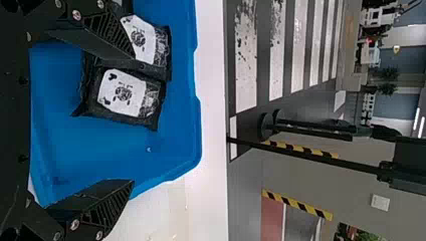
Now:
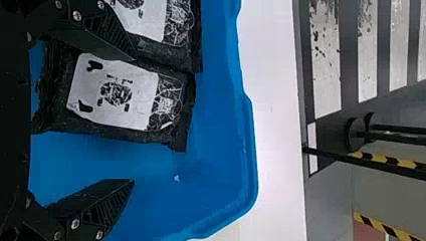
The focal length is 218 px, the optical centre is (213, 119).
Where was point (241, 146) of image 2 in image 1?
[193, 127]
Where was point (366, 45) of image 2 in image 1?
[276, 54]
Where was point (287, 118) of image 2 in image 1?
[217, 112]
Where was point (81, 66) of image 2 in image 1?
[106, 77]
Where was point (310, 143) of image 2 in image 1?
[232, 133]
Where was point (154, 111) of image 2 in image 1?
[142, 105]
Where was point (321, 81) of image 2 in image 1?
[241, 82]
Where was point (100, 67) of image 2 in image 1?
[116, 77]
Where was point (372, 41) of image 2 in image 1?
[280, 52]
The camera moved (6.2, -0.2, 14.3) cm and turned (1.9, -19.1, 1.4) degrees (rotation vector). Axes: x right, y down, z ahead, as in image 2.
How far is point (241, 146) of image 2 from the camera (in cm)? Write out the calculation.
In image 1: (193, 127)
Lens distortion: small
Without the rotation = (193, 127) rotated by (-1.9, 19.1, -1.4) degrees = (267, 134)
Disparity in x = 267 - 241 = 26 px
Pixels from centre = 267 - 213 = 54 px
Depth = (focal length · move right - pixels from centre · move ahead) / disparity = (218 · 6.2 - 54 · 14.3) / 26 = (1351.6 - 772.2) / 26 = 579.4 / 26 = 22.3 cm
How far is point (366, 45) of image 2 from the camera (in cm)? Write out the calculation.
In image 1: (276, 54)
Lens distortion: small
Without the rotation = (276, 54) rotated by (-1.9, 19.1, -1.4) degrees = (364, 49)
Disparity in y = 49 - 45 = 4 px, too small to triangulate
Depth ≈ 208.1 cm
